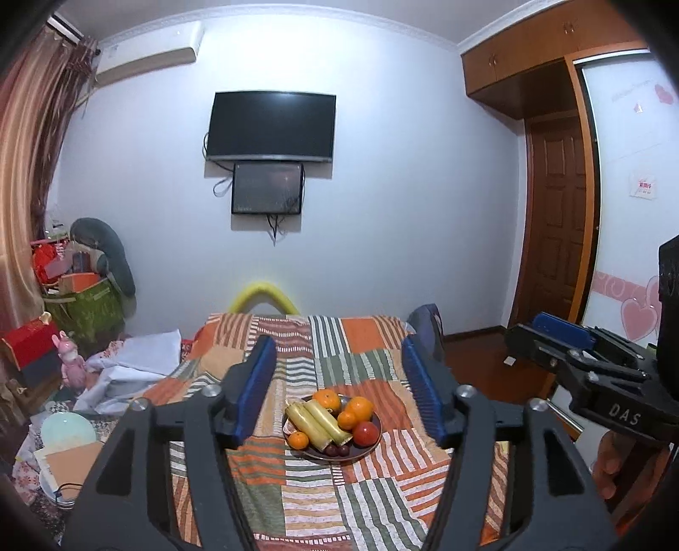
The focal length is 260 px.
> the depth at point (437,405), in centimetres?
6.5 centimetres
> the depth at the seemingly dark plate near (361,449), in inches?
15.3 inches
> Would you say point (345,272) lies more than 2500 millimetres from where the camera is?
no
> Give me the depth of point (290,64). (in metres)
1.223 metres
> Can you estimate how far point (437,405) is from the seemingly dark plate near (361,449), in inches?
16.8 inches
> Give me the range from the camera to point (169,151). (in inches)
46.7 inches
